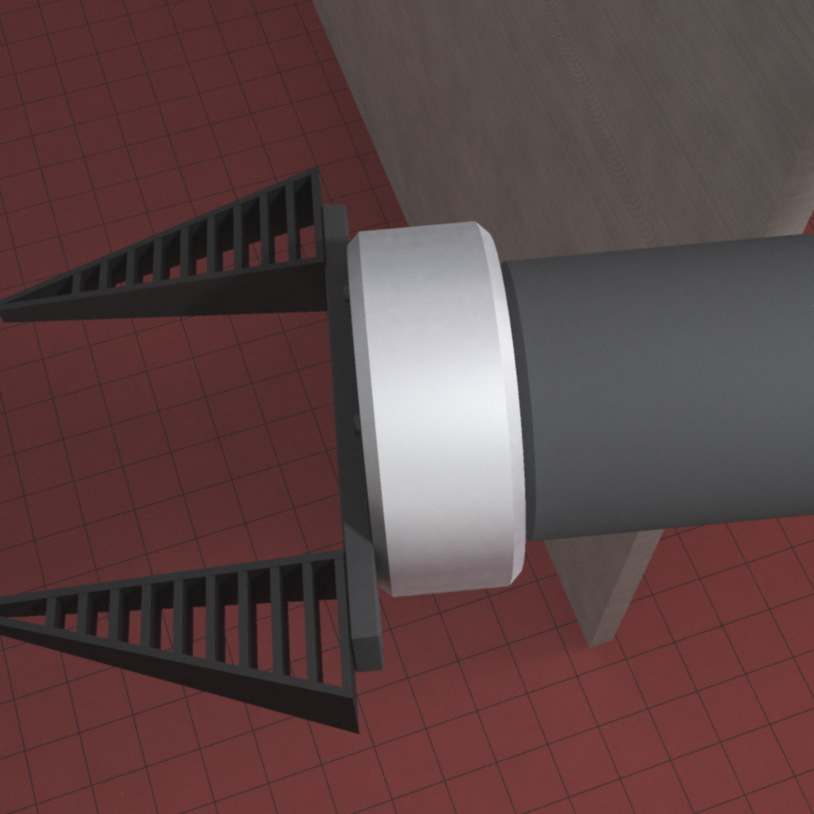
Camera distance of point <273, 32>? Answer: 1333 mm.
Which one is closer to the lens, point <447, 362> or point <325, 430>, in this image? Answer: Point <447, 362>.
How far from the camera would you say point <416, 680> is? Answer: 1017 mm.
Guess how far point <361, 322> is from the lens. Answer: 254 mm.
